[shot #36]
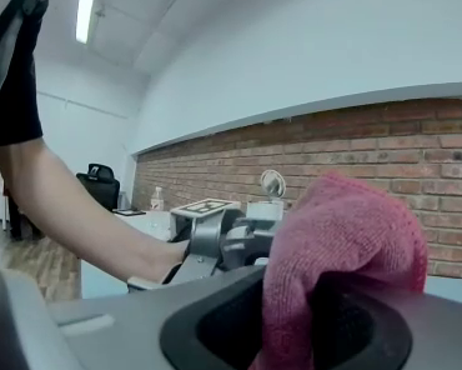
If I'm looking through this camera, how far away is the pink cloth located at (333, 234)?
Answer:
That's 7.8 cm.
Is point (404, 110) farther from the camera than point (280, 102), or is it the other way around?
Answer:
Point (280, 102) is farther.
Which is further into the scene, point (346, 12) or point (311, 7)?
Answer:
Point (311, 7) is further away.
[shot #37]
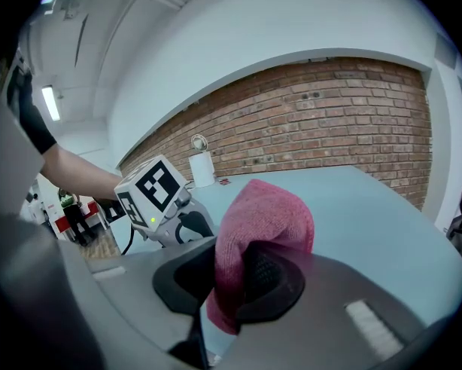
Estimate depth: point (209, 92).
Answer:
It's roughly 69.1 cm from the lens.
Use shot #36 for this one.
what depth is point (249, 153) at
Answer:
Around 119.2 cm.
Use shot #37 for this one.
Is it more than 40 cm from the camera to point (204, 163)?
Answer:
Yes.
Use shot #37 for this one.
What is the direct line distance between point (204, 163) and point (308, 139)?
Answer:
roughly 67.5 cm
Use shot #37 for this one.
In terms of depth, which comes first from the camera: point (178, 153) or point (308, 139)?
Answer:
Point (308, 139) is nearer the lens.
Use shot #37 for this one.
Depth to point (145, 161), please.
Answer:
The camera is 157.9 cm from point (145, 161).
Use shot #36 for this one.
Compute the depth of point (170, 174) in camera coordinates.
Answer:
Its depth is about 223.5 cm.
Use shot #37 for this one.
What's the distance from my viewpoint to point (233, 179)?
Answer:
That's 76.6 cm.
